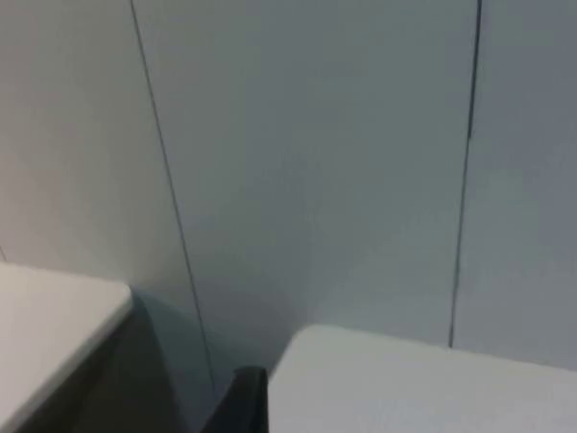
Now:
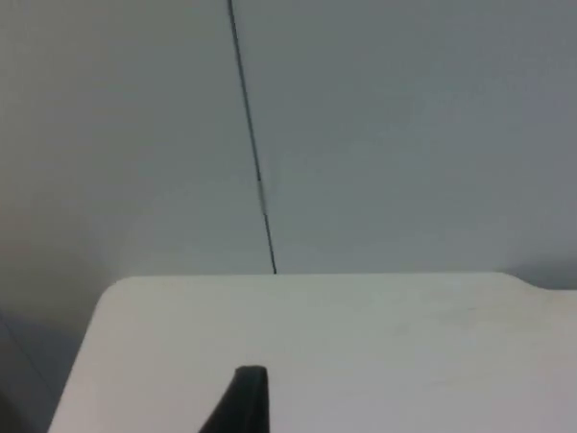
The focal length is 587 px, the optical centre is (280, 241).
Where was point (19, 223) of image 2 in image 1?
[247, 263]
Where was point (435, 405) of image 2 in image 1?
out of view
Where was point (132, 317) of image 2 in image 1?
[318, 359]
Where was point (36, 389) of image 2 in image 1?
[209, 412]
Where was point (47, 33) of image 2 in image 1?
[318, 122]
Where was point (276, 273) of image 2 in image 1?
[451, 346]
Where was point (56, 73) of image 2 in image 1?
[314, 152]
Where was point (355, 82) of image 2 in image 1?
[562, 189]
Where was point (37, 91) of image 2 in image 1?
[296, 164]
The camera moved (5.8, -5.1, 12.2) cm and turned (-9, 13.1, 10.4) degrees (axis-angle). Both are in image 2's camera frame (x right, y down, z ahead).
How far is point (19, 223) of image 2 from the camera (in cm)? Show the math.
In image 1: (247, 263)
Lens distortion: small
With the camera's turn undone = (247, 263) rotated by (9, -13.1, -10.4) degrees = (104, 188)
Shift in x = 104 - 19 = 85 px
Pixels from centre = 104 - 280 = -176 px
Depth = (focal length * move right - pixels from centre * move ahead) / shift = (587 * 5.8 - (-176) * 12.2) / 85 = (3404.6 - (-2147.2)) / 85 = 5551.8 / 85 = 65.3 cm
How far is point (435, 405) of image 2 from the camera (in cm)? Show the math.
In image 1: out of view, so can't triangulate
Depth by eye ≈ 57.7 cm
